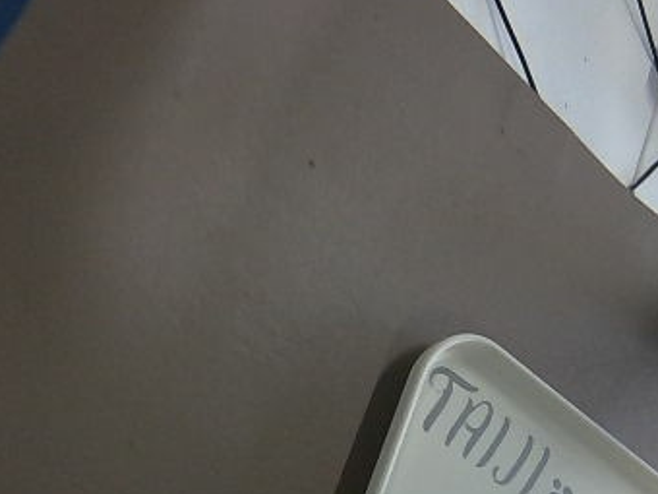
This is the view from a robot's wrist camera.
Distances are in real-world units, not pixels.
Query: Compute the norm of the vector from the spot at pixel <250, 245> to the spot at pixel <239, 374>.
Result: I'd say 4.8 centimeters.
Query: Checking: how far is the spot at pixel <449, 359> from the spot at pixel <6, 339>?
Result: roughly 18.5 centimeters
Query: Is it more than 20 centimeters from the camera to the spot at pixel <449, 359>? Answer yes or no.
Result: yes
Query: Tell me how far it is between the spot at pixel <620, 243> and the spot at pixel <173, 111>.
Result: My estimate is 25.4 centimeters.
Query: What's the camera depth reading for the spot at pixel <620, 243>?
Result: That's 46.8 centimeters.
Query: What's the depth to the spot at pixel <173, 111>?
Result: The camera is 32.4 centimeters from the spot at pixel <173, 111>.
